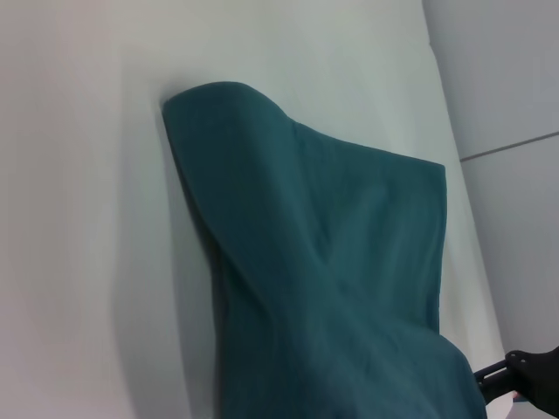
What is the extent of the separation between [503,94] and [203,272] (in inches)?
30.33

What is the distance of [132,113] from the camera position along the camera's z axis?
244 millimetres

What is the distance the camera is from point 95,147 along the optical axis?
220 mm

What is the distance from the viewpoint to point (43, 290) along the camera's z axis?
184mm

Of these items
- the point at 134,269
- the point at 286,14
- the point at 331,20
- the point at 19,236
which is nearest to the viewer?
the point at 19,236

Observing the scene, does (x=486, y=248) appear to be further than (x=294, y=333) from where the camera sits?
Yes

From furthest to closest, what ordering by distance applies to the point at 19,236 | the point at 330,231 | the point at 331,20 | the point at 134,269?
the point at 331,20, the point at 330,231, the point at 134,269, the point at 19,236

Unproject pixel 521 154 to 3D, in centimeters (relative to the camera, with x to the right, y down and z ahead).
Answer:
(39.4, -9.3, 85.6)

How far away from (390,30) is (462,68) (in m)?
0.267

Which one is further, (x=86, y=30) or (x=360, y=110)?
(x=360, y=110)

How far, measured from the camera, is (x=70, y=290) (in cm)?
19.3

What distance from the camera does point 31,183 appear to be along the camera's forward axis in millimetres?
191

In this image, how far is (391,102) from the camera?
0.620 m

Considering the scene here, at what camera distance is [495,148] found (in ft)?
2.875

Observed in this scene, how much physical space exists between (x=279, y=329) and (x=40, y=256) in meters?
0.098

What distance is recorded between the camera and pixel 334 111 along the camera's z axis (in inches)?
18.12

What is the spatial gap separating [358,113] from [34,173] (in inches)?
14.56

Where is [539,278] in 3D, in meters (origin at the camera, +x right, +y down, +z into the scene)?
(0.415, 0.101, 0.841)

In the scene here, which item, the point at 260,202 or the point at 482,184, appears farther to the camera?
the point at 482,184

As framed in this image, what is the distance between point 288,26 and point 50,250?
0.964 ft

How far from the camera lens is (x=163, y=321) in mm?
229

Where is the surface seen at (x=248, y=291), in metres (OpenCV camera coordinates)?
(-0.011, 0.035, 0.238)
